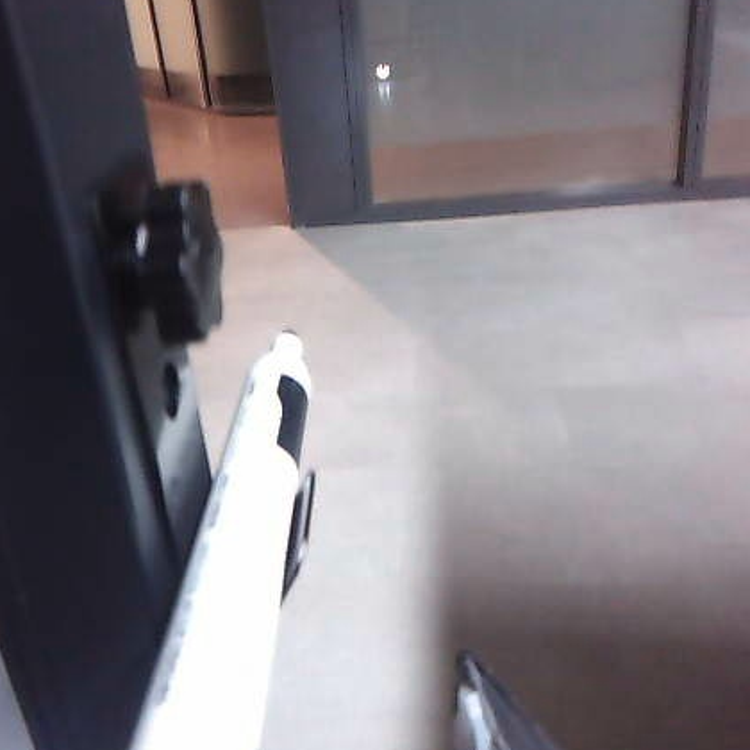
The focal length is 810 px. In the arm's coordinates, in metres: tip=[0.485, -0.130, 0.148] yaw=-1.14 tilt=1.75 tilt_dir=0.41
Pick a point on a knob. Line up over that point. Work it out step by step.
Knob: pixel (165, 261)
Spot straight below the gripper: (213, 724)
Gap right in the image ≈ -0.002 m
Gap up in the image ≈ 0.027 m
Image right, in the arm's axes = (cos(yaw), sin(yaw)) = (cos(-1.14), sin(-1.14)) = (0.418, -0.909)
Image up, in the arm's axes = (-sin(yaw), cos(yaw)) = (0.909, 0.418)
Move = gap right · image right + gap up · image up = -0.002 · (0.418, -0.909) + 0.027 · (0.909, 0.418) = (0.024, 0.013) m
Target = tip + move = (0.485, -0.130) + (0.024, 0.013) = (0.509, -0.117) m
Distance to move = √(0.024² + 0.013²) = 0.027 m
Lined up already (within 0.02 m)? 0.027 ≥ 0.02, so no
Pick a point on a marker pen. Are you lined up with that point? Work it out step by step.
Marker pen: pixel (241, 545)
Spot straight below the gripper: (213, 724)
Gap right in the image ≈ 0.002 m
Gap up in the image ≈ 0.031 m
Image right, in the arm's axes = (cos(yaw), sin(yaw)) = (cos(-1.14), sin(-1.14)) = (0.418, -0.909)
Image up, in the arm's axes = (-sin(yaw), cos(yaw)) = (0.909, 0.418)
Move = gap right · image right + gap up · image up = 0.002 · (0.418, -0.909) + 0.031 · (0.909, 0.418) = (0.029, 0.011) m
Target = tip + move = (0.485, -0.130) + (0.029, 0.011) = (0.514, -0.119) m
Distance to move = √(0.029² + 0.011²) = 0.031 m
Lined up (within 0.02 m)? 0.031 ≥ 0.02, so no
